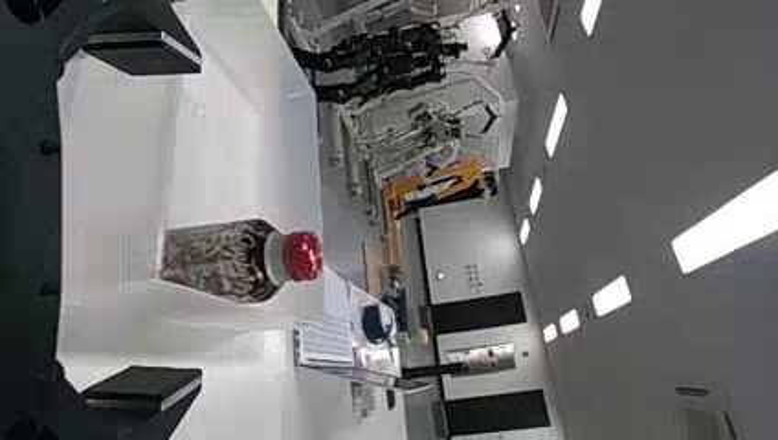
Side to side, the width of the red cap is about 3 centimetres.
